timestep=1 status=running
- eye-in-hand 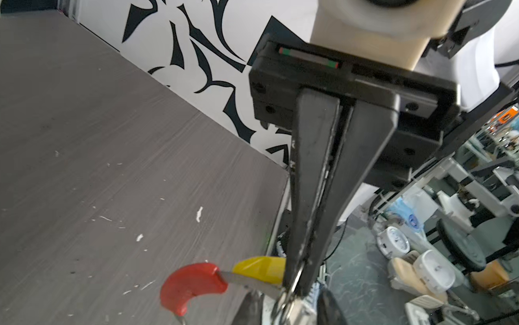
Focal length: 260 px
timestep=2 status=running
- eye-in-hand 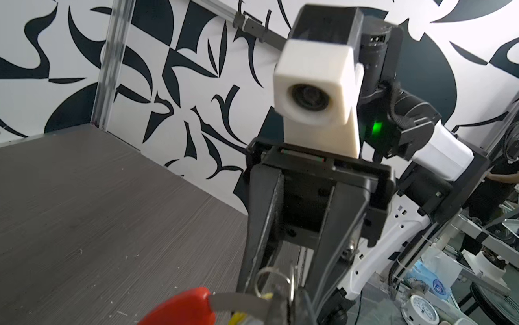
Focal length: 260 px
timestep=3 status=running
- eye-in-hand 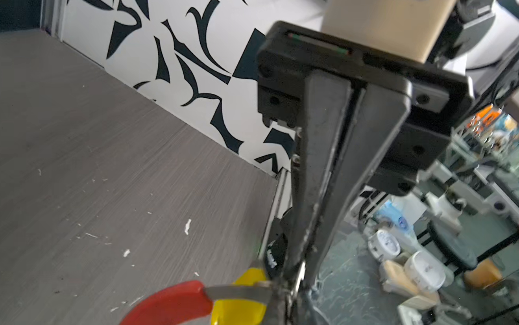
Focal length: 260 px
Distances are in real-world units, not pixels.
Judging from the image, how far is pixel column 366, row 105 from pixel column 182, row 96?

0.751 meters.

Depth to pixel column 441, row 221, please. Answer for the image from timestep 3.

1.138 meters.

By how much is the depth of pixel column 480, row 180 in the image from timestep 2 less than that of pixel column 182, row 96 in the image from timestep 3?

0.412 meters.

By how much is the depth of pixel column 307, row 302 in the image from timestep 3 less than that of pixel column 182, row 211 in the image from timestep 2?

0.607 meters.

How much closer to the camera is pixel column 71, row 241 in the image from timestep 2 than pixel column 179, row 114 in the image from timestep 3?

0.303 meters.

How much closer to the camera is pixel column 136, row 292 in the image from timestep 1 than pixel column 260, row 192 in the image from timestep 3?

0.305 meters.

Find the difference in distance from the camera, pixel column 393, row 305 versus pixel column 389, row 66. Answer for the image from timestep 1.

0.489 meters.

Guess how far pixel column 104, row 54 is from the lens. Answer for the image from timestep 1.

0.703 meters.

